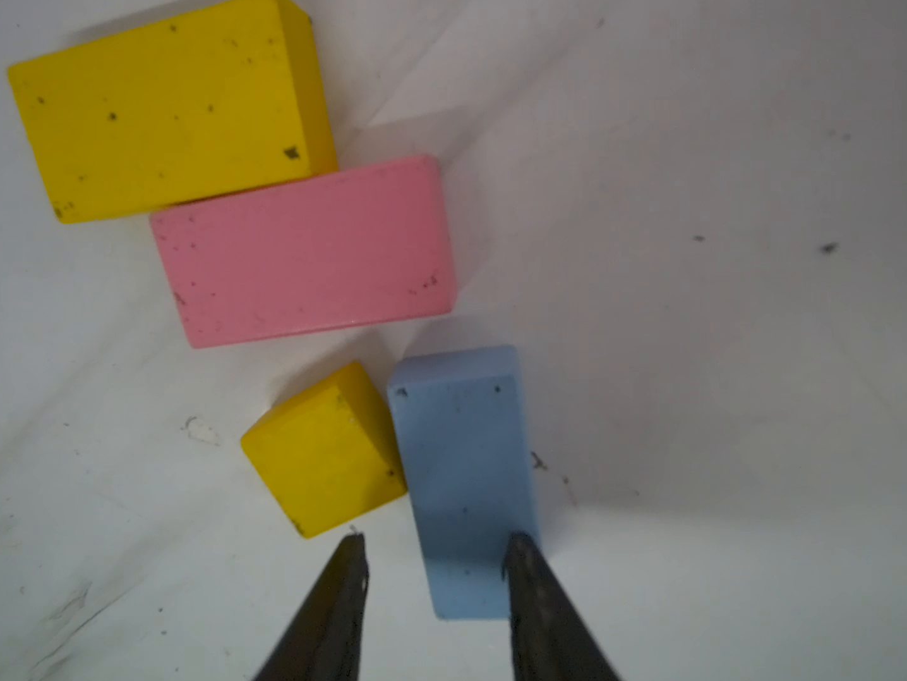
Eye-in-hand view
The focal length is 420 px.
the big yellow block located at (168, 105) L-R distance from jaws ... 0.052 m to the left
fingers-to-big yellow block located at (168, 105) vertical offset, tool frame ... 0.086 m up
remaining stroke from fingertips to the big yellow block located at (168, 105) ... 0.029 m
